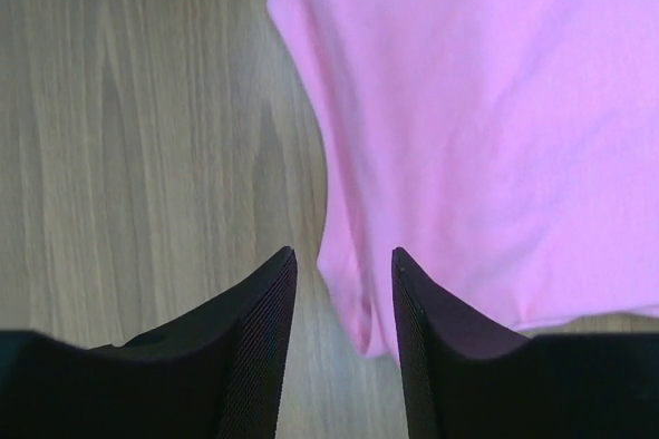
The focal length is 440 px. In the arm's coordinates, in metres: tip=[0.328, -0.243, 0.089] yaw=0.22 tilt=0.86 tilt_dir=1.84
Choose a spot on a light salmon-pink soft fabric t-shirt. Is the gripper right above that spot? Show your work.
Light salmon-pink soft fabric t-shirt: pixel (509, 86)
Where the gripper would land: (355, 232)
Offset right in the picture ≈ 0.069 m
Offset up in the picture ≈ 0.066 m
Picture right, in the arm's axes = (cos(yaw), sin(yaw)) = (cos(0.22), sin(0.22)) = (0.976, 0.218)
Picture up, in the arm's axes = (-sin(yaw), cos(yaw)) = (-0.218, 0.976)
Move = offset right × picture right + offset up × picture up = 0.069 × (0.976, 0.218) + 0.066 × (-0.218, 0.976) = (0.053, 0.079) m
Target = tip + move = (0.328, -0.243) + (0.053, 0.079) = (0.381, -0.164) m
Length of the move = √(0.053² + 0.079²) = 0.095 m
Lined up (within 0.02 m)? 0.095 ≥ 0.02, so no
